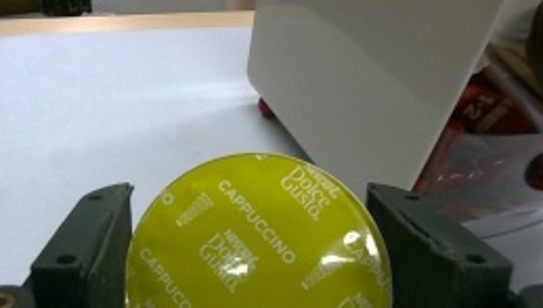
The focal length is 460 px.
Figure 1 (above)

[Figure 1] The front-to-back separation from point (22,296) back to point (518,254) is 182 mm.
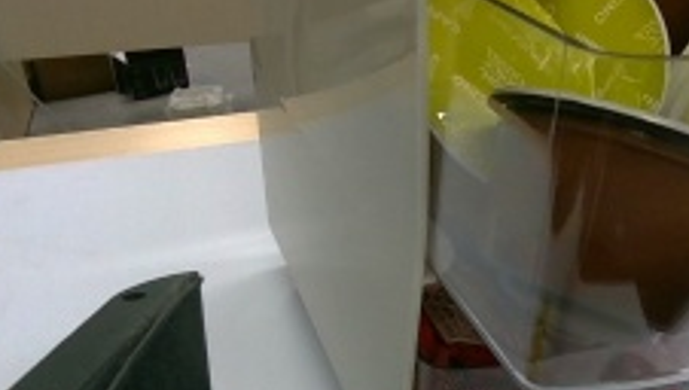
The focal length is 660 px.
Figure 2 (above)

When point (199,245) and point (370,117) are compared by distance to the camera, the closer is point (370,117).
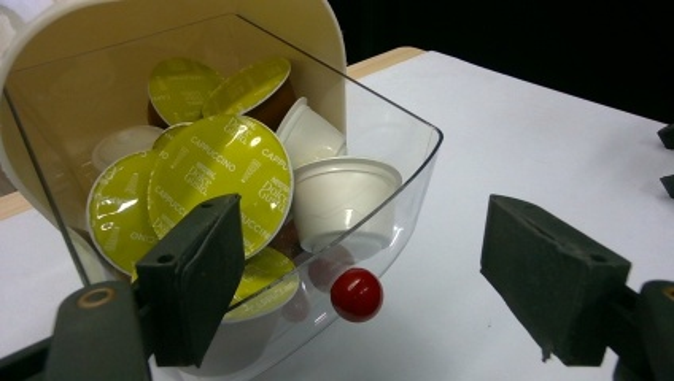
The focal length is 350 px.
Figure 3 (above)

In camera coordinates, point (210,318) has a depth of 74 mm.
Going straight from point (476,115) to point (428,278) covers 260 mm.
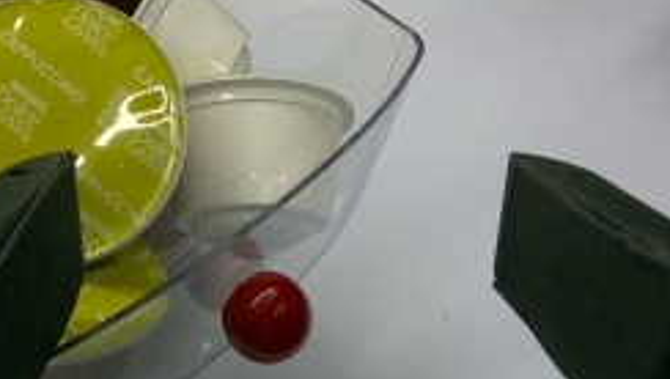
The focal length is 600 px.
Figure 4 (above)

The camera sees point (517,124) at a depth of 341 mm.
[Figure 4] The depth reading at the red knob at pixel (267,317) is 111 mm.
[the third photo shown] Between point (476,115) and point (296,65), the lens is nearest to point (296,65).
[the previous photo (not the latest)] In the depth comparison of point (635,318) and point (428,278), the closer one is point (635,318).
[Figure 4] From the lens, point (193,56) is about 142 mm away.
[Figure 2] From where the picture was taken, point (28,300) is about 297 mm away.
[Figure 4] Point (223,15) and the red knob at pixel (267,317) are 82 mm apart.
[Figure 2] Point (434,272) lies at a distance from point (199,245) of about 223 mm.
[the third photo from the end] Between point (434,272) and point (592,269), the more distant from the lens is point (434,272).
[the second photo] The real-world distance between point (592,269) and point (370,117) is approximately 52 mm.
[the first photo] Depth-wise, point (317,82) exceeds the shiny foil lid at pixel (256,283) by 156 mm.
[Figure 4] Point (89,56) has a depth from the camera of 108 mm.
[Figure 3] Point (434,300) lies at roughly 248 mm from the camera.
